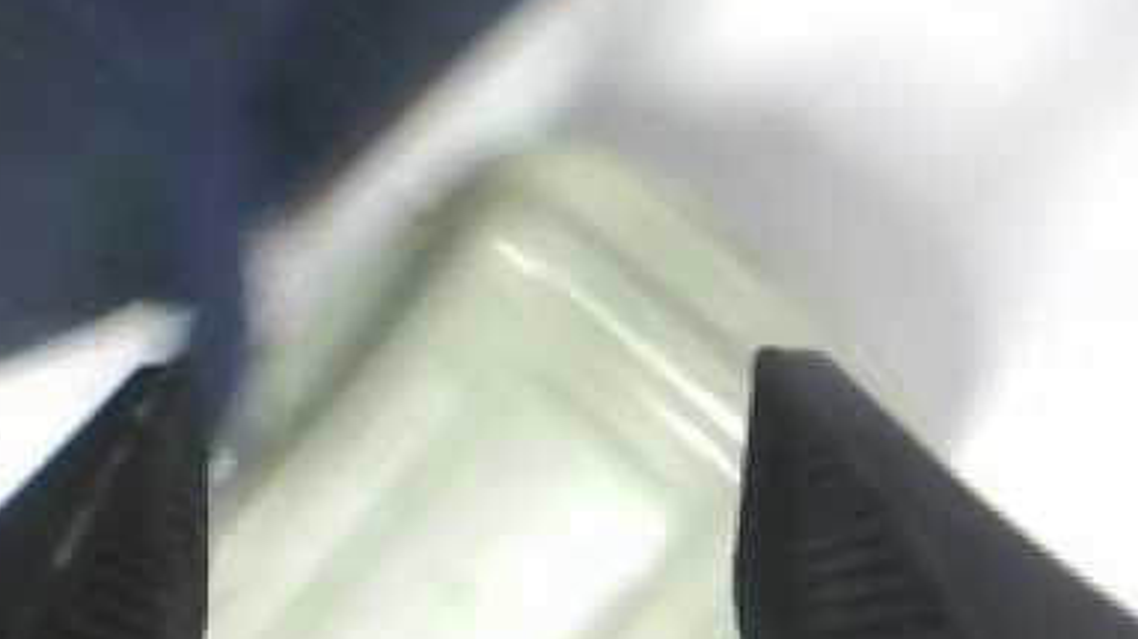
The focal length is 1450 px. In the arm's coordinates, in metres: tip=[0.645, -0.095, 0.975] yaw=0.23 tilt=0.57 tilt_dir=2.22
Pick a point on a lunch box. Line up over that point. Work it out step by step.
Lunch box: at (476, 586)
Going straight down, the gripper lands at: (650, 363)
Gap right in the image ≈ -0.030 m
Gap up in the image ≈ -0.038 m
Image right, in the arm's axes = (cos(yaw), sin(yaw)) = (cos(0.23), sin(0.23)) = (0.974, 0.228)
Image up, in the arm's axes = (-sin(yaw), cos(yaw)) = (-0.228, 0.974)
Move = gap right · image right + gap up · image up = -0.030 · (0.974, 0.228) + (-0.038) · (-0.228, 0.974) = (-0.021, -0.044) m
New position = tip + move = (0.645, -0.095) + (-0.021, -0.044) = (0.624, -0.139) m
Length of the move = √((-0.021)² + (-0.044)²) = 0.049 m
Lined up before the move (within 0.02 m)? 0.049 ≥ 0.02, so no
